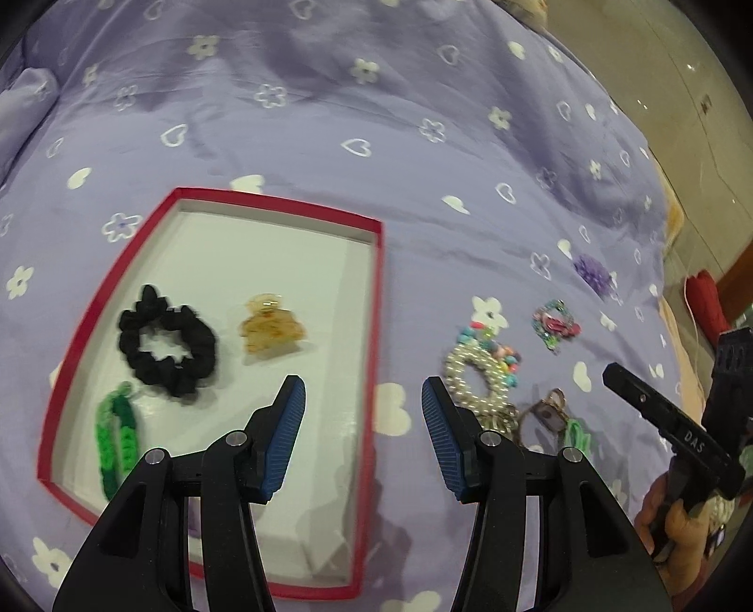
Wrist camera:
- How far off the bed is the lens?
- 18.7 cm.
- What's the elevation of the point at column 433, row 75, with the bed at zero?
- 14.2 cm.
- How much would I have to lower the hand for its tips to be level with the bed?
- 6.3 cm.
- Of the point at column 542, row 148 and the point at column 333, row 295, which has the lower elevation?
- The point at column 333, row 295.
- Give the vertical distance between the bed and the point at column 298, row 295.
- 0.0 cm.
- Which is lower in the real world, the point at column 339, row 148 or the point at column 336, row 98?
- The point at column 339, row 148.
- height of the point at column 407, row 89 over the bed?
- 10.5 cm.
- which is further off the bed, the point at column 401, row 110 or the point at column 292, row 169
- The point at column 401, row 110.
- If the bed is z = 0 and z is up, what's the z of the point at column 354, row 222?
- 1.8 cm.
